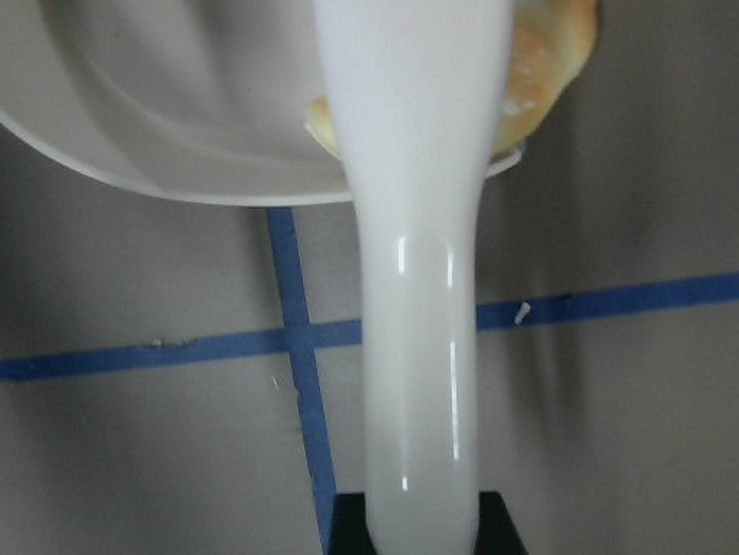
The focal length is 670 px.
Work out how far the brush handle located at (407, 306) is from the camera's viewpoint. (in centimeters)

13.3 cm.

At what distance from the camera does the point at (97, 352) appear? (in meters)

0.265 m.

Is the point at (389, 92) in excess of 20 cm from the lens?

No.

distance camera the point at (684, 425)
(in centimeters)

23.8 cm.

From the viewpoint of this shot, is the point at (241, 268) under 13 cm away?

No.

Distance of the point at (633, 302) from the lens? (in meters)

0.232 m.

